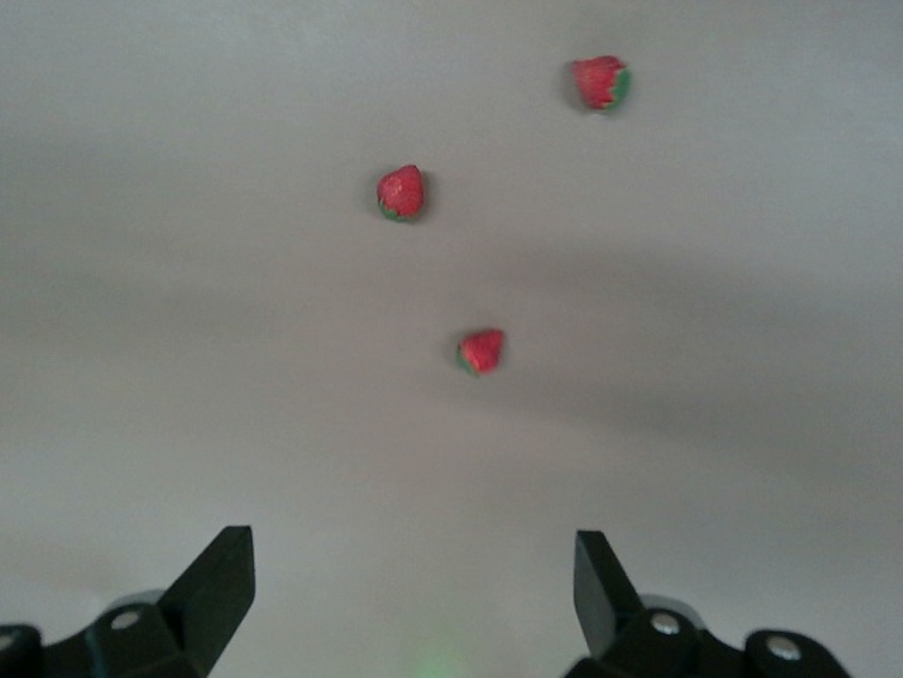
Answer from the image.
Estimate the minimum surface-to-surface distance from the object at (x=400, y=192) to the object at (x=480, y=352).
9.7 cm
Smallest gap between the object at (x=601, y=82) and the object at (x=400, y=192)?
11.1 cm
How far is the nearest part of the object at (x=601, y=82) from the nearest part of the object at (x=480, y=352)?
16.3 cm
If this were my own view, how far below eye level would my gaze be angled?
68°
